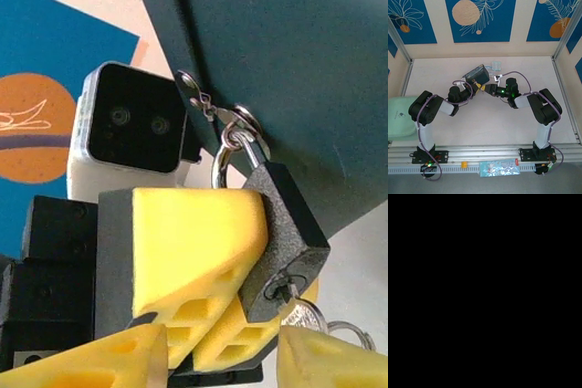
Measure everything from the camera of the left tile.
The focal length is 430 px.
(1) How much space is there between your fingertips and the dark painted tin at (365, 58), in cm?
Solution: 6.4 centimetres
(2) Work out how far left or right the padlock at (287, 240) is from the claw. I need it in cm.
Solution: 1.4 centimetres to the right
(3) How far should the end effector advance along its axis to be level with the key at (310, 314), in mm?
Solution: 27 millimetres
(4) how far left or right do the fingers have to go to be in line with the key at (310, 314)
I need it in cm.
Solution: 2.5 centimetres to the right
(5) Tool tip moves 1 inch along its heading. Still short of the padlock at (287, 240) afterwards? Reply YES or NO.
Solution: NO
